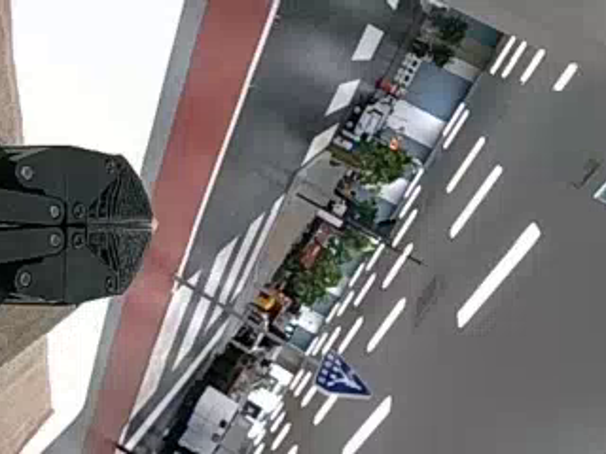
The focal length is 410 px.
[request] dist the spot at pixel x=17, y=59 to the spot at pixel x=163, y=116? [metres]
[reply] 1.94 metres
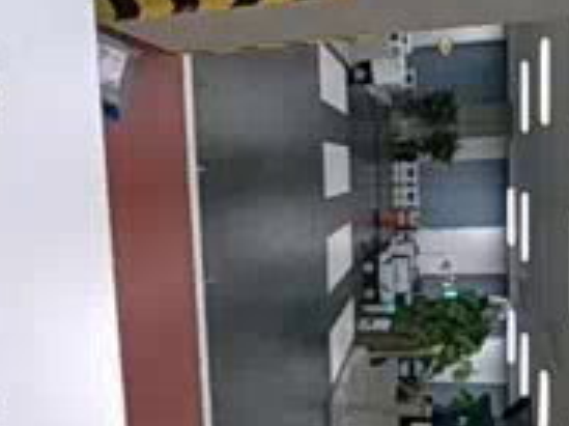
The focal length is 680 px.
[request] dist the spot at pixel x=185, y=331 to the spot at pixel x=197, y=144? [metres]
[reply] 0.84 metres
